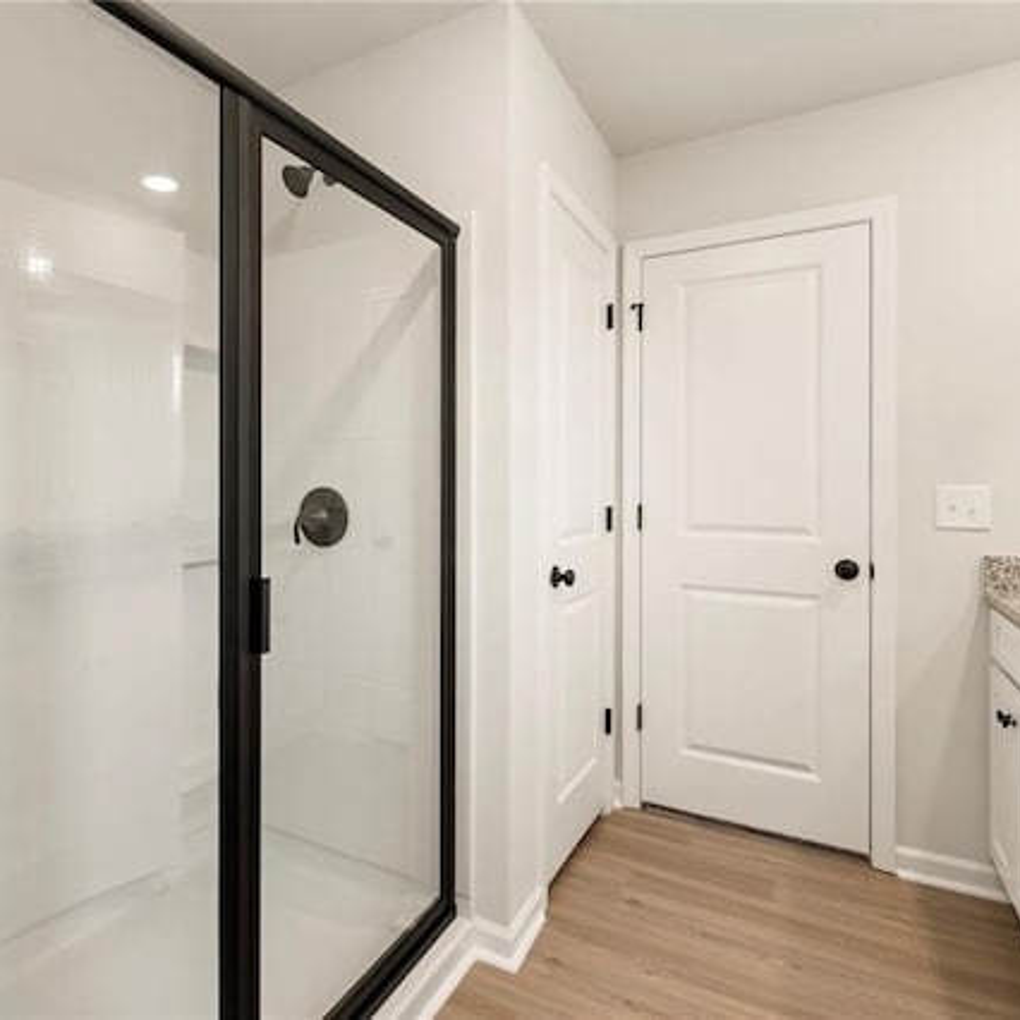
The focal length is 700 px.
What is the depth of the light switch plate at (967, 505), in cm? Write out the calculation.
Opposite edges: (935, 507), (991, 507)
Actual size ≈ 16.6 cm
Size in the image = 991 - 935 = 56 px
Distance from the camera = focal length · actual size / size in the image = 700 · 16.6 / 56 = 207.5 cm
